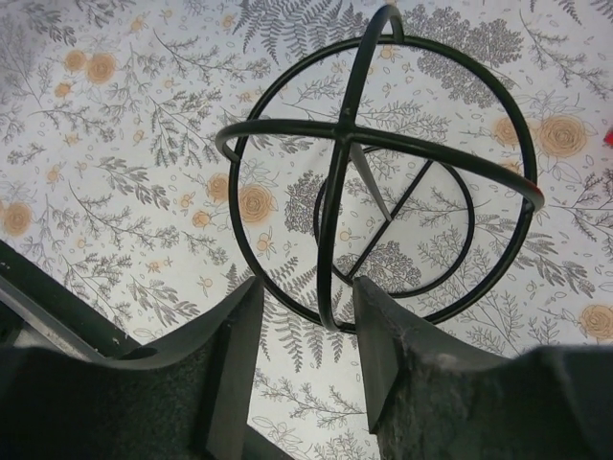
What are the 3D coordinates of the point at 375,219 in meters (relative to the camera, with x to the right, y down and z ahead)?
(0.062, -0.014, 0.351)

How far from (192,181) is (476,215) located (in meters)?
0.281

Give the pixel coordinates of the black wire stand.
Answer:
[340,129]

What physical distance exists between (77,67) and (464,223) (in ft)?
1.561

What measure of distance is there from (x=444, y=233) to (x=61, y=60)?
49.1 centimetres

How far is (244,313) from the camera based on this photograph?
0.106m

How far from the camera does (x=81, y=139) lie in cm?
43.2

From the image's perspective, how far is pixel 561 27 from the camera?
0.342 m

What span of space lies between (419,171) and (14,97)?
0.495 meters

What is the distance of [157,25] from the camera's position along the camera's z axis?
434 mm

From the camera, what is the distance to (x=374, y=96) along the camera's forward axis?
0.369 m

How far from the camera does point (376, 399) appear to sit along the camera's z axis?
0.087 meters

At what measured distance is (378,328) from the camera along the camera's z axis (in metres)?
0.094

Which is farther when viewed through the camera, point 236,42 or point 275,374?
point 236,42

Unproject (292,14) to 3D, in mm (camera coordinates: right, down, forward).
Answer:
(-19, -236, 400)

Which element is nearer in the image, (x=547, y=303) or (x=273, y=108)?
(x=547, y=303)

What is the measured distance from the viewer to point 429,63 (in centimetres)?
36.2

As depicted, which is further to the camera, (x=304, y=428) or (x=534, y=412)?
(x=304, y=428)
